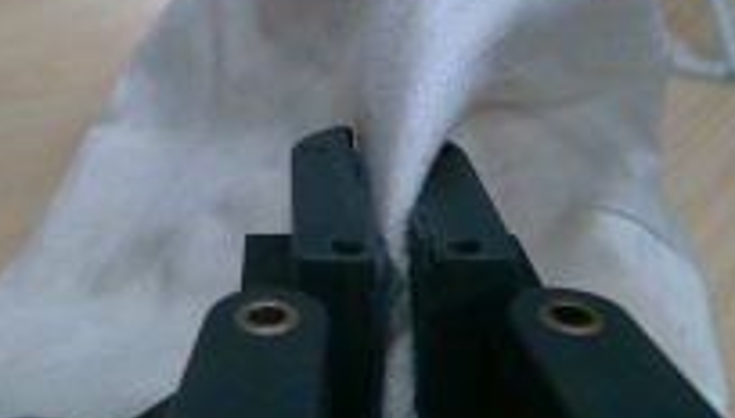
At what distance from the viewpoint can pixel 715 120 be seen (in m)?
0.339

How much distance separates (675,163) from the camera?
318 millimetres

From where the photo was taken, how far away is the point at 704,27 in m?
0.377

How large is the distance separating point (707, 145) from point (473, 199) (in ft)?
0.872

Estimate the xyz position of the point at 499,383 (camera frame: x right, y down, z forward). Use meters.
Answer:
(0.013, 0.017, 0.081)

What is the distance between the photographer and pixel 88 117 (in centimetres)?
27.4

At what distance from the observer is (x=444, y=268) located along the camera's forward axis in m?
0.082

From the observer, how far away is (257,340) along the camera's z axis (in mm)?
69

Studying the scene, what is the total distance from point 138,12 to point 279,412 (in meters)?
0.282

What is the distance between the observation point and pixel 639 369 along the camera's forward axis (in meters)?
0.068

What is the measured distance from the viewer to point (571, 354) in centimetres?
6.9

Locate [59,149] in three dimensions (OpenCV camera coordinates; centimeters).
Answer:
(-10.8, -2.1, 26.4)

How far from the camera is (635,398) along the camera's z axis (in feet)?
0.210

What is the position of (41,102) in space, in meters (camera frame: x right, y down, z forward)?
(-0.120, -0.039, 0.274)
